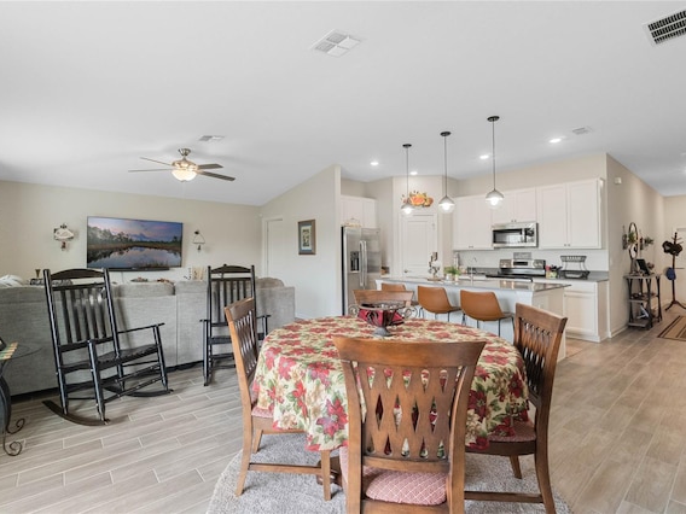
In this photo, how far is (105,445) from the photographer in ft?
7.59

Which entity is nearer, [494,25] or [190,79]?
[494,25]

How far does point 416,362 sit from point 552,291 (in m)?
3.48

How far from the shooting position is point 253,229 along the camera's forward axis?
7850 millimetres

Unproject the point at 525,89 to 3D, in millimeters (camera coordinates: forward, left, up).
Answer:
(3456, -1717, 1575)

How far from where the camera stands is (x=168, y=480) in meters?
1.97

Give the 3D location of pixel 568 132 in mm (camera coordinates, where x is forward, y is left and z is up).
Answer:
(4512, -2750, 1531)

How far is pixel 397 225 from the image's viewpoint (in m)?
6.76

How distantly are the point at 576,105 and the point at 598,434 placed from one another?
311 cm

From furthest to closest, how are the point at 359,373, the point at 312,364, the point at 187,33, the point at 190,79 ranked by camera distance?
the point at 190,79, the point at 187,33, the point at 312,364, the point at 359,373

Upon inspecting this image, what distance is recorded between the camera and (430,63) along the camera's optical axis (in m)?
3.03

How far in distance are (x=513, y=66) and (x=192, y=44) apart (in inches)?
102

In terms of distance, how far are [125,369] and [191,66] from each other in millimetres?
2871

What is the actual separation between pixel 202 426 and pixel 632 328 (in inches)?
264

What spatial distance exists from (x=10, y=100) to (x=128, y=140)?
1.24 metres

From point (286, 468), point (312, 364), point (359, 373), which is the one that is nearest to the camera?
point (359, 373)

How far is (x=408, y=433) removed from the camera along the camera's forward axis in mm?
1230

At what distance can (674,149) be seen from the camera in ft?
17.0

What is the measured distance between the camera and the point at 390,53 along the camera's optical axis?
288 cm

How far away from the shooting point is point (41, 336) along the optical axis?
9.86ft

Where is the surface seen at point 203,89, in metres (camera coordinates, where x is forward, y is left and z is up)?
(3.37, 1.32, 1.58)

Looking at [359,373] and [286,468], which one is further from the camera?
[286,468]

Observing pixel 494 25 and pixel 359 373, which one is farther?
pixel 494 25
